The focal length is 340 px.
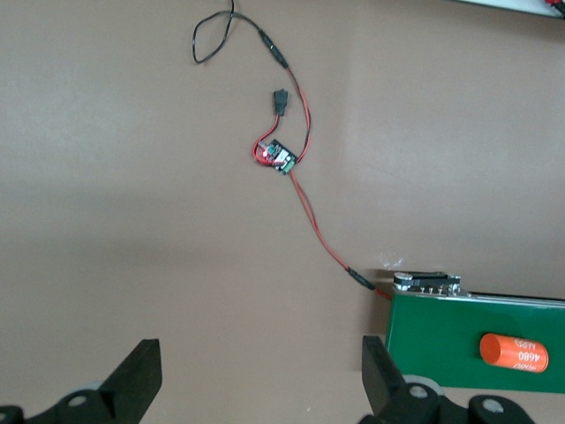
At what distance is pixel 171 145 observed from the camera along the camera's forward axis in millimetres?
533

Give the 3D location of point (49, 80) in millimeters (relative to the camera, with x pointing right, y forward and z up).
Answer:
(-352, 507, 202)

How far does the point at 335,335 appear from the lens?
0.596 m

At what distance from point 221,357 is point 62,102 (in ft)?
1.570

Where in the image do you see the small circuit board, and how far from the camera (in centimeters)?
[278, 156], 53.7 centimeters

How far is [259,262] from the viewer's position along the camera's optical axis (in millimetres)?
568

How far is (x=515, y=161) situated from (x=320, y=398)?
53.4 cm

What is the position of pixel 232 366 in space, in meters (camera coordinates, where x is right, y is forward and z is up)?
(-0.091, 0.589, -0.260)

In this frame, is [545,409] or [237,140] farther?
[545,409]

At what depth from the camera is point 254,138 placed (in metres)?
0.541

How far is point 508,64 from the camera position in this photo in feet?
1.816

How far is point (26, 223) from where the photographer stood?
0.532m

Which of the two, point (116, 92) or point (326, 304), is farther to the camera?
point (326, 304)

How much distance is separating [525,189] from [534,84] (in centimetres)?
17.4

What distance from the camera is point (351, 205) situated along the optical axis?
0.567 metres

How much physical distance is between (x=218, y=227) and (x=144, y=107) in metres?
0.217

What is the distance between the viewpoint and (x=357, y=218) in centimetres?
57.0

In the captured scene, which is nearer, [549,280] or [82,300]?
[82,300]
